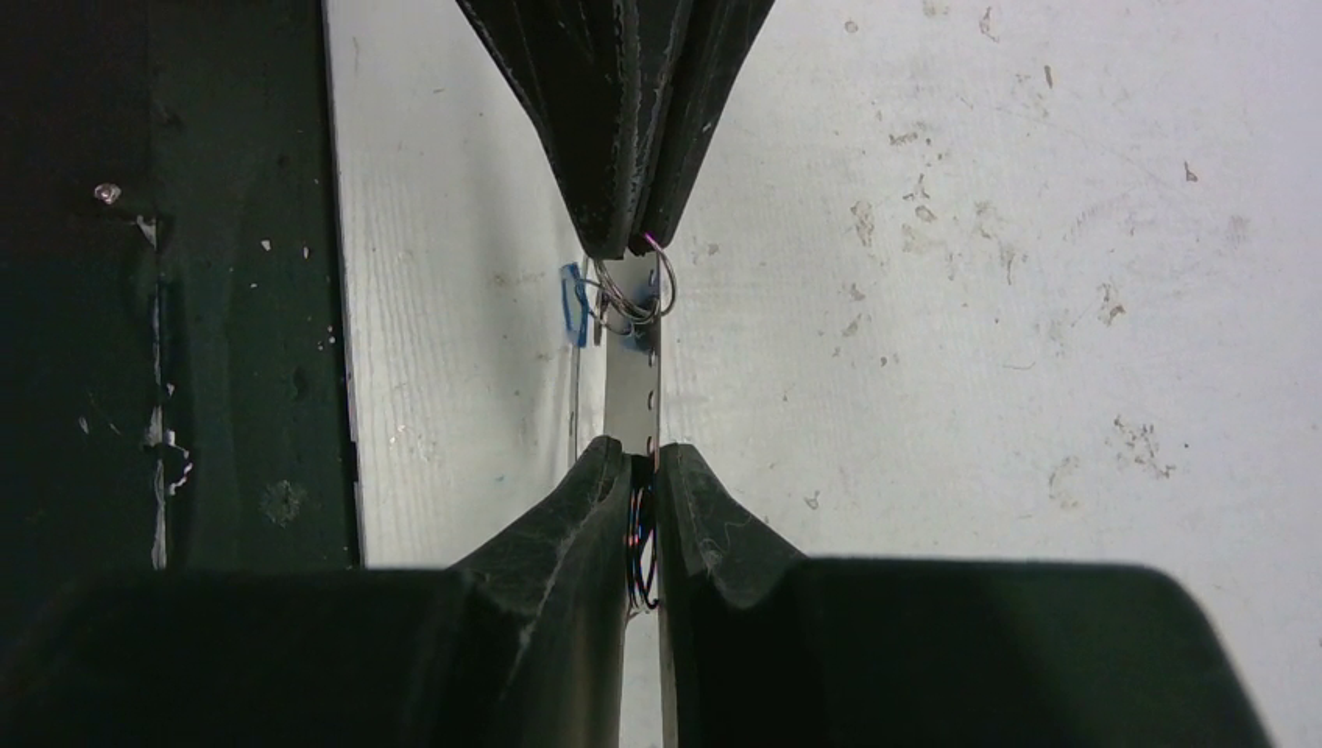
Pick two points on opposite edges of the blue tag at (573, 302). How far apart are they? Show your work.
True span ≈ 3.6 cm
Endpoints: (568, 264), (581, 347)
Span in pixels = √((581 − 568)² + (347 − 264)²) = 84 px
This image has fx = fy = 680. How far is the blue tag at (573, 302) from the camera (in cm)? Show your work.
Depth = focal length × true span / span in pixels = 680 × 3.6 / 84 = 29.1 cm
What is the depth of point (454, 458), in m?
0.26
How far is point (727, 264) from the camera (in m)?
0.30
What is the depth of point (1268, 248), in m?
0.35
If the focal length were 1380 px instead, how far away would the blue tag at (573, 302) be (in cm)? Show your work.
Depth = focal length × true span / span in pixels = 1380 × 3.6 / 84 = 59.1 cm
